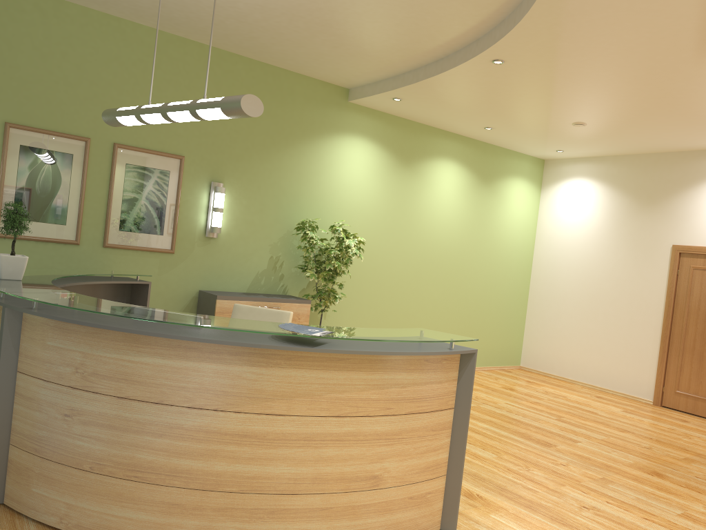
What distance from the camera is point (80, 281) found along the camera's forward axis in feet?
16.1

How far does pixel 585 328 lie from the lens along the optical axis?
8.92 meters

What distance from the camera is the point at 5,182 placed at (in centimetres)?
531

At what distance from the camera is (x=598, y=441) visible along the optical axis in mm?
5926

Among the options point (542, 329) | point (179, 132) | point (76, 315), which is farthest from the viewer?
point (542, 329)

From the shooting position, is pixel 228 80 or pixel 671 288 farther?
pixel 671 288

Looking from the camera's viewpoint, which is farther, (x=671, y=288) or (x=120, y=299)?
(x=671, y=288)

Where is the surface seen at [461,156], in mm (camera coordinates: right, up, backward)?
(1528, 1518, -8601)

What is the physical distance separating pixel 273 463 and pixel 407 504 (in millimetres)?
830

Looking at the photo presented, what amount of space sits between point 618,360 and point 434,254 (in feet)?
9.69

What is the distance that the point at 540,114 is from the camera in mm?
6955

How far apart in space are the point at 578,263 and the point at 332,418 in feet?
23.0

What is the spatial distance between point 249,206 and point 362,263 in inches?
67.4

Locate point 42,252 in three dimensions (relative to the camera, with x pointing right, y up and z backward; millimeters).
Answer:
(-2811, 115, -5533)

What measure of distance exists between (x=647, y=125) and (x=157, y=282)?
5630 millimetres

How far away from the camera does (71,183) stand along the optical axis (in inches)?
222

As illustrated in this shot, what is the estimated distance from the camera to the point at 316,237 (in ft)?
22.3

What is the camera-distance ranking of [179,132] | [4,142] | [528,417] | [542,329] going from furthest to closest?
[542,329] > [528,417] > [179,132] > [4,142]

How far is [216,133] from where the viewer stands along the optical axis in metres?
6.43

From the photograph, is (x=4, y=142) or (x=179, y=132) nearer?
(x=4, y=142)

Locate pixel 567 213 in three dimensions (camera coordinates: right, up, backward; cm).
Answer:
(327, 78, -930)

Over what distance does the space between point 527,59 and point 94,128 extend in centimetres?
396

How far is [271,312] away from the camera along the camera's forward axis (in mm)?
4691
